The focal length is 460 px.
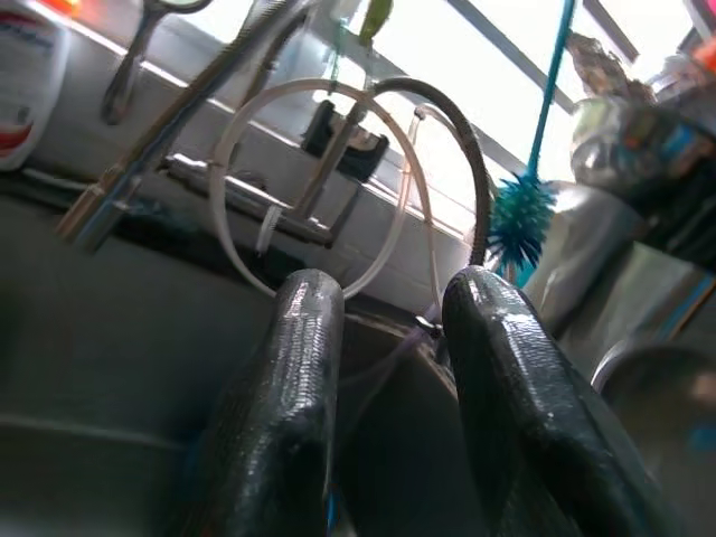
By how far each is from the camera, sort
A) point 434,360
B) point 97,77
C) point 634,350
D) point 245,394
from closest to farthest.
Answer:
point 245,394 → point 97,77 → point 634,350 → point 434,360

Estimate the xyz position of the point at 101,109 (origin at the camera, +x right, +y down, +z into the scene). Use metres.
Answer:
(-0.232, -0.143, 0.387)

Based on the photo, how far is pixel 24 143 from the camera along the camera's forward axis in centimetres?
34.5

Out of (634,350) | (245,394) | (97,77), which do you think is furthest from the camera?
(634,350)

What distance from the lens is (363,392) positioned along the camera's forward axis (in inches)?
22.14

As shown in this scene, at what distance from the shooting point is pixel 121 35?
38.3 cm

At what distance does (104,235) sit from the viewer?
0.24 m

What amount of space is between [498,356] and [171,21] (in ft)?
1.49

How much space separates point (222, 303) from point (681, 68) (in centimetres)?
51.9

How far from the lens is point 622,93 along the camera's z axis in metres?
0.46

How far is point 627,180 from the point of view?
1.584 ft

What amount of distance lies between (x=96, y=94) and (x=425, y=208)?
0.33m

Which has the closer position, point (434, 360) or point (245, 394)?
point (245, 394)

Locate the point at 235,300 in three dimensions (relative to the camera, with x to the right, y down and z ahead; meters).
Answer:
(-0.127, 0.030, 0.441)

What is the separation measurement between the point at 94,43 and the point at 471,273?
1.389ft

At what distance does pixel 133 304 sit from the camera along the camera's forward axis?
1.321 ft

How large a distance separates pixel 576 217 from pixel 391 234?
20.8 centimetres

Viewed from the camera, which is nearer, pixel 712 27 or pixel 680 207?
pixel 680 207

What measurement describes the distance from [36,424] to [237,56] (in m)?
0.39

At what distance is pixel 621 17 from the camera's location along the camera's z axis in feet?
1.79

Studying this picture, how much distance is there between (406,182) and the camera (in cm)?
50.9

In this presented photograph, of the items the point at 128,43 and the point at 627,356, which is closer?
the point at 128,43

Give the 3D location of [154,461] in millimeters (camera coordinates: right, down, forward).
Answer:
(-214, 197, 451)
